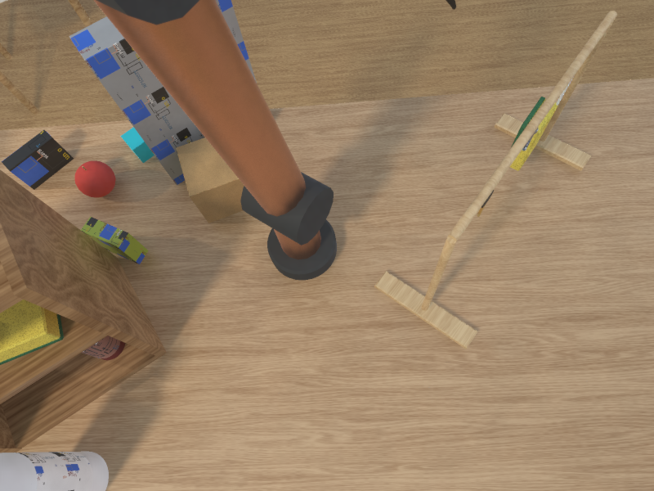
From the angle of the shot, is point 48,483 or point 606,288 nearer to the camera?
point 48,483

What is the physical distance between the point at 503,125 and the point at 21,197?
72.8cm

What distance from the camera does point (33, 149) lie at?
79.5 cm

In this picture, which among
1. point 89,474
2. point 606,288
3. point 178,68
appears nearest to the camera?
point 178,68

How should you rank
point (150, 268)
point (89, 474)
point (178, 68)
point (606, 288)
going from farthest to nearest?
1. point (150, 268)
2. point (606, 288)
3. point (89, 474)
4. point (178, 68)

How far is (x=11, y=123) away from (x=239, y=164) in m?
1.95

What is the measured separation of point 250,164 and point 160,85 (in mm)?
303

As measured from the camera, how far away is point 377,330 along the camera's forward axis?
68.4 centimetres

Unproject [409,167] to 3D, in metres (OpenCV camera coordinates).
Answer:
(0.143, -0.135, 0.793)

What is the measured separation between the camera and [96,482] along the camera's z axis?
0.61 meters

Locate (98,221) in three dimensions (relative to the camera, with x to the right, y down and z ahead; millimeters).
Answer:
(-358, -38, 718)

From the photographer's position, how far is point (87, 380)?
678 mm

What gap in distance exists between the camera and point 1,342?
0.52 meters

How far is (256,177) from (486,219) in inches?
17.07

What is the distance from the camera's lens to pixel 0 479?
1.502ft

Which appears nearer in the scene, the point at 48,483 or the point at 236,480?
the point at 48,483

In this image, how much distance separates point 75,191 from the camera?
0.83 meters

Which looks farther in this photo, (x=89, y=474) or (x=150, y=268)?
(x=150, y=268)

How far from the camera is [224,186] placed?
2.317 feet

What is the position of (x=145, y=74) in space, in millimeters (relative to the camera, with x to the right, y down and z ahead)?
(-243, -230, 616)

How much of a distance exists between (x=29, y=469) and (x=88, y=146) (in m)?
0.58

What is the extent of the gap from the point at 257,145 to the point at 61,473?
0.46m

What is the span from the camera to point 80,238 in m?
0.65
